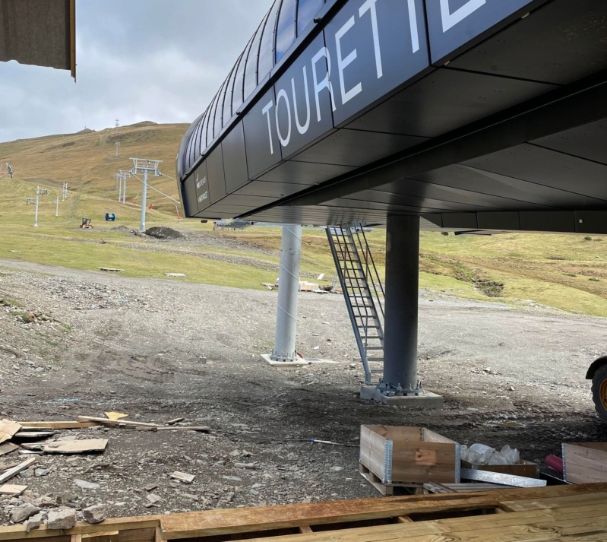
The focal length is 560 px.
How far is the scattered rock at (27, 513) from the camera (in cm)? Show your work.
Edges: (11, 522), (37, 506)
Actual size ≈ 28.1 cm
Size in pixels = sqrt((37 - 11)^2 + (522 - 506)^2) = 31 px
Distance = focal length * actual size / size in pixels = 560 * 28.1 / 31 = 507.6 cm
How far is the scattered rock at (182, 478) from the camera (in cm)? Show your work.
Edges: (170, 474), (193, 480)
Actual size ≈ 31.1 cm
Size in pixels = sqrt((193 - 170)^2 + (480 - 474)^2) = 24 px
Distance = focal length * actual size / size in pixels = 560 * 31.1 / 24 = 725.7 cm
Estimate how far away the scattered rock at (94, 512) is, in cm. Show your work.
Edges: (82, 513), (106, 513)
Actual size ≈ 15.6 cm
Size in pixels = 106 - 82 = 24 px
Distance = focal length * actual size / size in pixels = 560 * 15.6 / 24 = 364.0 cm
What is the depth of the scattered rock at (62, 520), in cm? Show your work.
Edges: (46, 519), (76, 519)
Actual size ≈ 19.4 cm
Size in pixels = 76 - 46 = 30 px
Distance = focal length * actual size / size in pixels = 560 * 19.4 / 30 = 362.1 cm
